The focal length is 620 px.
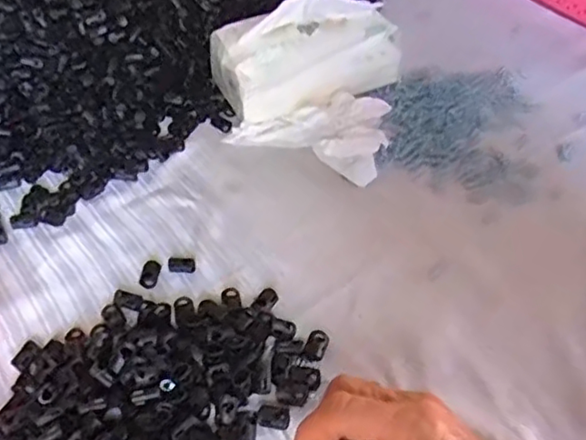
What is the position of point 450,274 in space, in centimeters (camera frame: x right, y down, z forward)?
(12.1, 4.2, 47.5)

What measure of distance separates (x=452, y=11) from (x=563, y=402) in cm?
48.6

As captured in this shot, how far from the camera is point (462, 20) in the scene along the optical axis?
71.5 cm

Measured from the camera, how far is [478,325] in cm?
44.2

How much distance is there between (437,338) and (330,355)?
77mm

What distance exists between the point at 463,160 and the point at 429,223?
79 millimetres

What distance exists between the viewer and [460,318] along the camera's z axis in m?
0.445

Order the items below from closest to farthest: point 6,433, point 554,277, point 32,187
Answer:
point 6,433, point 554,277, point 32,187

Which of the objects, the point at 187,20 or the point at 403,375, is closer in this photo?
the point at 403,375

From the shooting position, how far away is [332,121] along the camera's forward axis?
21.27 inches

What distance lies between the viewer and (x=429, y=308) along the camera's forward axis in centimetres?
45.1

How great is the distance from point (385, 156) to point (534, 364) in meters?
0.210

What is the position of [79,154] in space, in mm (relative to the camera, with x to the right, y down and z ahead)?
(-186, -57, 540)

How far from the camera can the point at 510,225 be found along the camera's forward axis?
50.8cm

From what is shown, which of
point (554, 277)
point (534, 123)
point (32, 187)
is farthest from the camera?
point (534, 123)

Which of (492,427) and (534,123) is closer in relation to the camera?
(492,427)

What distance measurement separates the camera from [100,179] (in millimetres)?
527

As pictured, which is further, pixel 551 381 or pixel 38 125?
pixel 38 125

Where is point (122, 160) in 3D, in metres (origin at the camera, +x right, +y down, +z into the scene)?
(-0.148, -0.052, 0.537)

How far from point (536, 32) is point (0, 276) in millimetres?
600

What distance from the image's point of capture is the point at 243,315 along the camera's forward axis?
435 millimetres

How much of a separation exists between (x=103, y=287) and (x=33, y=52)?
24.9 centimetres

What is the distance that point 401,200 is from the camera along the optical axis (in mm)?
516
